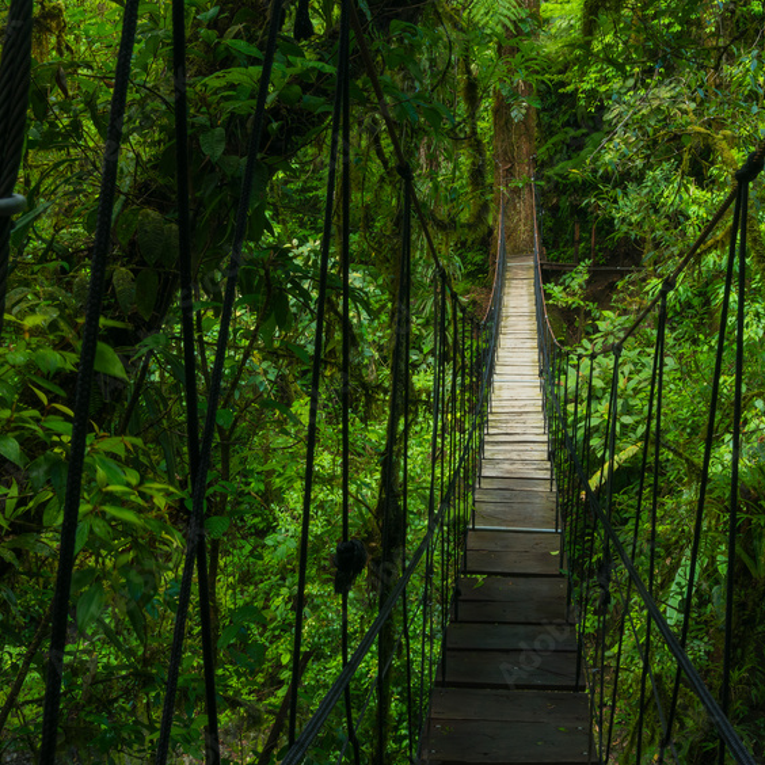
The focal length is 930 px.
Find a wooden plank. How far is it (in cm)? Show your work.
Pixel: (506, 745)
Edge pixels: (426, 741), (589, 749)
Span in pixels = sqrt((589 - 426)^2 + (749 - 741)^2) = 163 px
True span ≈ 46.3 cm
Depth = focal length * true span / span in pixels = 930 * 46.3 / 163 = 264.2 cm
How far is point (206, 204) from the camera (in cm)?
160.6
